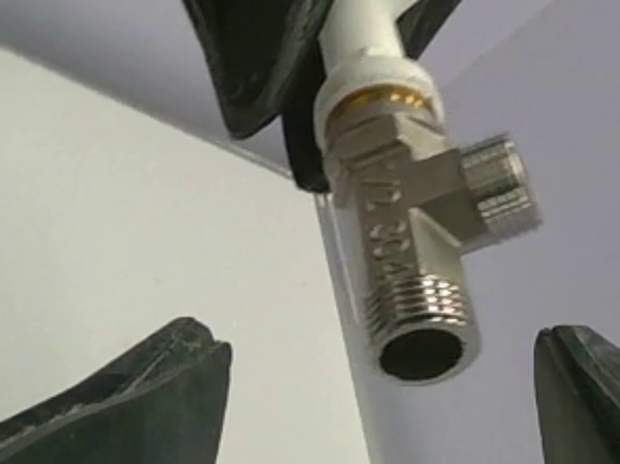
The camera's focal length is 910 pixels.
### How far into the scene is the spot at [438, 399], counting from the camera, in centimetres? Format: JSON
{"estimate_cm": 90.7}

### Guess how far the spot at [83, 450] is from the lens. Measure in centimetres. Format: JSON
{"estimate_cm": 9.1}

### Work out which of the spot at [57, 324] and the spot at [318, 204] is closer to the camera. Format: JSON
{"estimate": "spot at [57, 324]"}

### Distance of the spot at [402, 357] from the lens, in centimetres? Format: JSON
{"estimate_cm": 15.2}

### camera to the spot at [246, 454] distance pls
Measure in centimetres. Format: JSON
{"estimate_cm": 77.7}

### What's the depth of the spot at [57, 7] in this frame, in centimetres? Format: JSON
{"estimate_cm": 84.4}

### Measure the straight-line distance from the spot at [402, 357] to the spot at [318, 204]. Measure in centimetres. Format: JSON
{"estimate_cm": 91.2}

